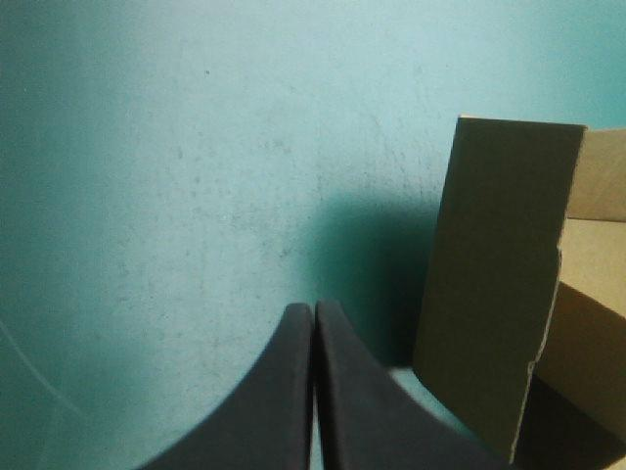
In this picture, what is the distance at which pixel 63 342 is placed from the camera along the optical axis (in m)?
0.275

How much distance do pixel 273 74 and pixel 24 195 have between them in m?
0.195

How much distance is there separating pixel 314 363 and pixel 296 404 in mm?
26

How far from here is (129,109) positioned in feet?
1.072

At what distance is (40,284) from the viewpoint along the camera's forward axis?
0.912 feet

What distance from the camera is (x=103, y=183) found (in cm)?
30.7

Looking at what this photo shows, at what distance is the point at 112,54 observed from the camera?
33.2 centimetres

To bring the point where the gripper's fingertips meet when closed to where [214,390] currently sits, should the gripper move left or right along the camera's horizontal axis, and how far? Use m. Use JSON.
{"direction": "left", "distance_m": 0.060}

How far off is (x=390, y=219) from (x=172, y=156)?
178 mm

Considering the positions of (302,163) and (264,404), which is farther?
(302,163)

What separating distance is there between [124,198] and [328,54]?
20.8 cm

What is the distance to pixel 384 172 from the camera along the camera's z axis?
40.5 centimetres

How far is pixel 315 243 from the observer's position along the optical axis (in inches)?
14.10

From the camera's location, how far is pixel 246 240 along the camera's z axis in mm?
336

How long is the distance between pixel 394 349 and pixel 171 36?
0.924ft

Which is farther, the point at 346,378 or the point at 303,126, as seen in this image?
the point at 303,126

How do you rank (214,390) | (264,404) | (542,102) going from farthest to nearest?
1. (542,102)
2. (214,390)
3. (264,404)

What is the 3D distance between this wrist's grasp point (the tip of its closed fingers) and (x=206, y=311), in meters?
0.203

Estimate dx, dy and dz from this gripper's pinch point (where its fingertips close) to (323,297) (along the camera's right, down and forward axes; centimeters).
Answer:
(0.9, 3.1, 22.8)

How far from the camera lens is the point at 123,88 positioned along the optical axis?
329 mm

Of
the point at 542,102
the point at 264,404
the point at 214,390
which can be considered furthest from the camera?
the point at 542,102

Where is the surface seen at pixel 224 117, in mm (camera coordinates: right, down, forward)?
(-62, -68, 354)

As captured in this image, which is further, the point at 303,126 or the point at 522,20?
the point at 522,20

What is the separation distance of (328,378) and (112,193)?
0.846 ft

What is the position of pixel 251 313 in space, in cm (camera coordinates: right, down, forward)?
(-3.8, 6.9, 32.3)

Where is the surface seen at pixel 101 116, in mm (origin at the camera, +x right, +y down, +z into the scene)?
(-135, -62, 318)

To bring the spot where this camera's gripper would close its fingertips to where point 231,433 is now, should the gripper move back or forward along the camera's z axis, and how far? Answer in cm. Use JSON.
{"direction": "back", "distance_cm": 5.3}
